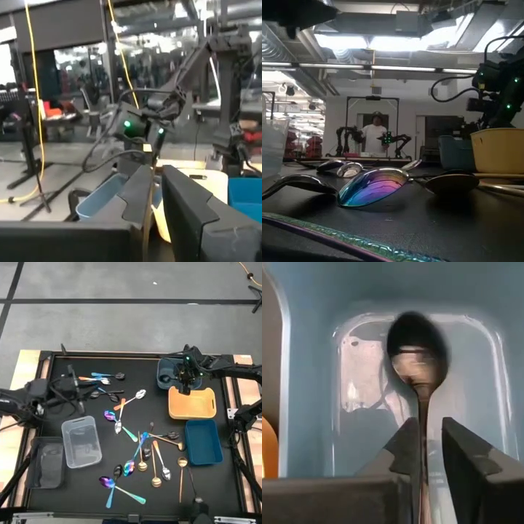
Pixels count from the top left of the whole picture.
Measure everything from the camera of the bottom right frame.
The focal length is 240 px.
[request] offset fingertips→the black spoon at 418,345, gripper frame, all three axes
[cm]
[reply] left: 0.3 cm / up: 3.4 cm / forward: 3.5 cm
